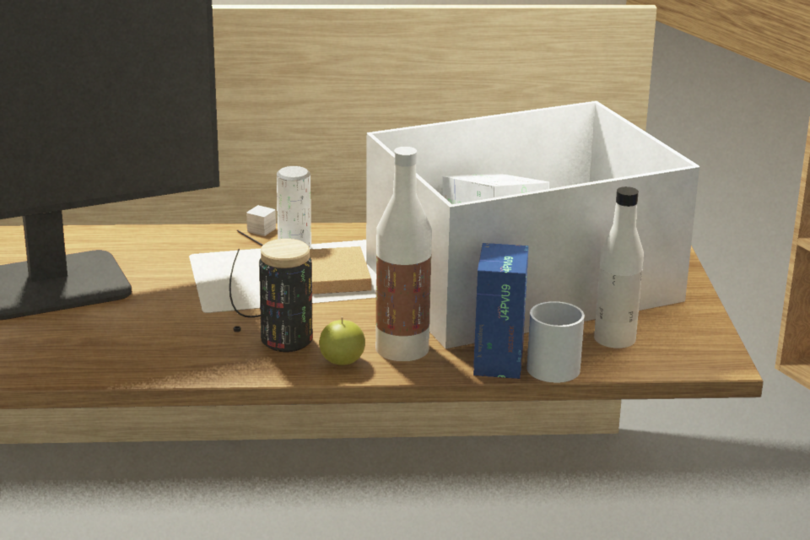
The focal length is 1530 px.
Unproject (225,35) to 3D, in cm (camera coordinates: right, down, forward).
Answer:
(-32.4, -42.4, 276.2)

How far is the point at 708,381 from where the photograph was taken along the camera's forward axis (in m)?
2.102

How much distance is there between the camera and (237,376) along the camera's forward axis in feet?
6.863

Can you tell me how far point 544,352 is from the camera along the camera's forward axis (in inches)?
81.70

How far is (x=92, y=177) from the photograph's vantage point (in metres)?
2.279

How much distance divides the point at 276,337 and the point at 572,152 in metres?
0.634

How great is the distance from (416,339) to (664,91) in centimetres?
319.5

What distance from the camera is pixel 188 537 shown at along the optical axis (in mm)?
2835

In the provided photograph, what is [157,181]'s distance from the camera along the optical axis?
232.5 cm

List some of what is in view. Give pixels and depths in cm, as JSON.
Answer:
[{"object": "box", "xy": [500, 310], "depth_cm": 205.5}, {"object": "cube", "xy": [261, 220], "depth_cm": 249.7}]

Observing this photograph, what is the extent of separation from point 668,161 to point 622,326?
0.283 m

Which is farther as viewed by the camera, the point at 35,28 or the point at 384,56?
the point at 384,56

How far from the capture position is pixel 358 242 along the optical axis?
8.157 ft

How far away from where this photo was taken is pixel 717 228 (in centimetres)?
412.8

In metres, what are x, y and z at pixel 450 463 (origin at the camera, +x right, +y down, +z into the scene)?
(0.091, 0.389, 3.071)

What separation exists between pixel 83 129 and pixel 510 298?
68.9 cm

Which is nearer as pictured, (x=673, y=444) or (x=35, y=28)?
(x=35, y=28)

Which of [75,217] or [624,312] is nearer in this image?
[624,312]
